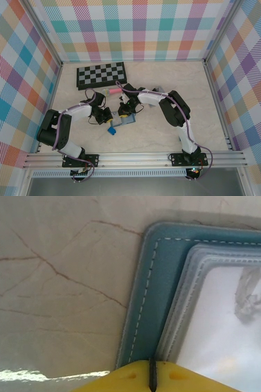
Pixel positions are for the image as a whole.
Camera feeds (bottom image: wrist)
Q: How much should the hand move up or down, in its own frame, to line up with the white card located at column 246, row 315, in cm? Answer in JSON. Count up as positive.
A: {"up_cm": 1.9}
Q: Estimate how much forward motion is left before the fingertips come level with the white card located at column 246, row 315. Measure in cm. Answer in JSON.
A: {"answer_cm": 0.8}
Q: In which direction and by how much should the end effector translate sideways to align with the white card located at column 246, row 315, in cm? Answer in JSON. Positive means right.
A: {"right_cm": 3.1}
